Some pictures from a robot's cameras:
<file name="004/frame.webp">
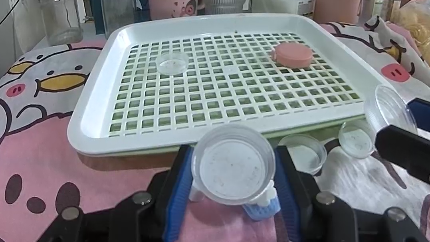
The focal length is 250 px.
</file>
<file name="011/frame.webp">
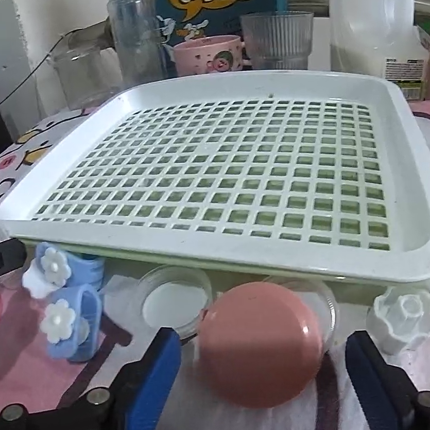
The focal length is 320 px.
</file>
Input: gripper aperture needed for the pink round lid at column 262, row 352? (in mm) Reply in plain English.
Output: 46mm wide.
